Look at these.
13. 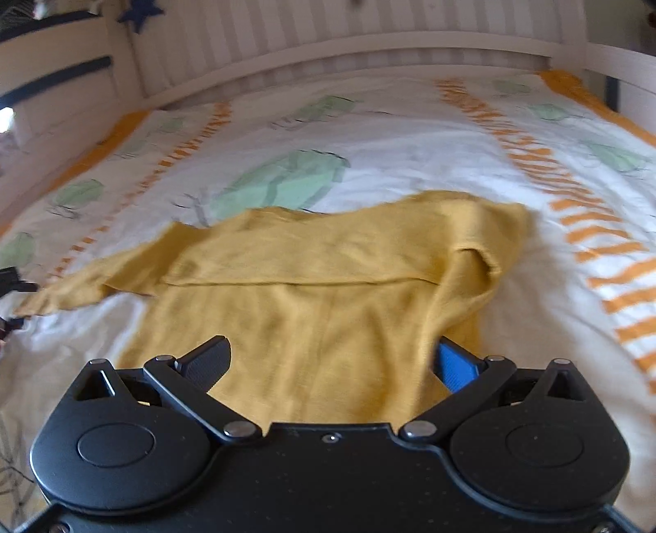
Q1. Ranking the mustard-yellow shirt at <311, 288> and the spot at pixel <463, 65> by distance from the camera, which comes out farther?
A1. the spot at pixel <463, 65>

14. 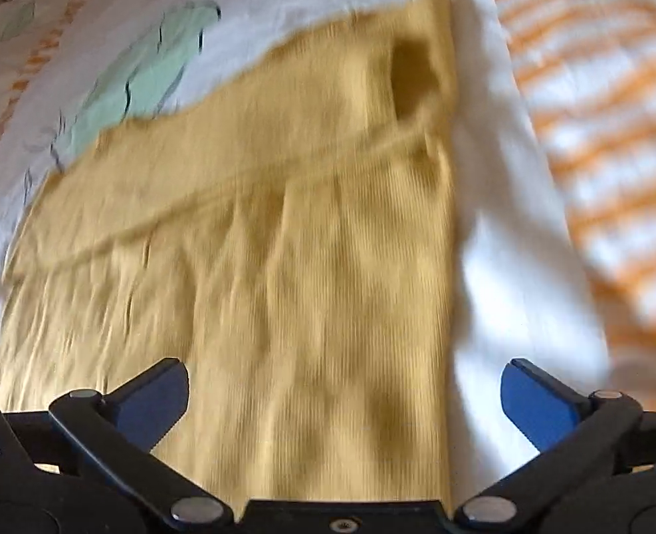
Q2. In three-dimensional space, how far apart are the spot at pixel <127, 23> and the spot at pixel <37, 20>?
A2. 532 millimeters

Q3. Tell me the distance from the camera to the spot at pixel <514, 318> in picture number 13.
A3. 188 millimeters

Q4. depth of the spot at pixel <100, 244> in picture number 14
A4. 325 millimeters

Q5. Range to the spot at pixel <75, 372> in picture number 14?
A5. 268 millimeters

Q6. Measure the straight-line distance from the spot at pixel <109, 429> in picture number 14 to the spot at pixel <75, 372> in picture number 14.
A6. 225 millimeters

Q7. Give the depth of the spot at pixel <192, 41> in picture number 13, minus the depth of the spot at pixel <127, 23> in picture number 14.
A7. 281 millimeters

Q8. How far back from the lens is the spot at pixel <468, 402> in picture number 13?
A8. 65 millimeters

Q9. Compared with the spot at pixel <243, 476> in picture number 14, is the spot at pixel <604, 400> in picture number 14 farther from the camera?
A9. no

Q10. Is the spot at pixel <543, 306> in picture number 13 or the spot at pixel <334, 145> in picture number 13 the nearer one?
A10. the spot at pixel <543, 306> in picture number 13

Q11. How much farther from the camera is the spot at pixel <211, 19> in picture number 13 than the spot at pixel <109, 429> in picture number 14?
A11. 766 millimeters

